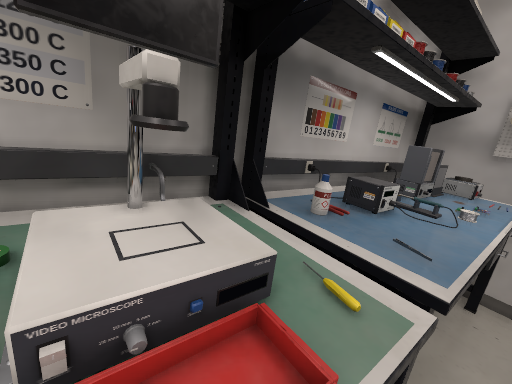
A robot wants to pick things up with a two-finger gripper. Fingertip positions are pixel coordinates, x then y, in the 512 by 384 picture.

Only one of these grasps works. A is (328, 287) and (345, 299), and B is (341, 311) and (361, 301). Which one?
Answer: B

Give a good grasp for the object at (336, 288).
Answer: [[330, 302], [369, 305]]

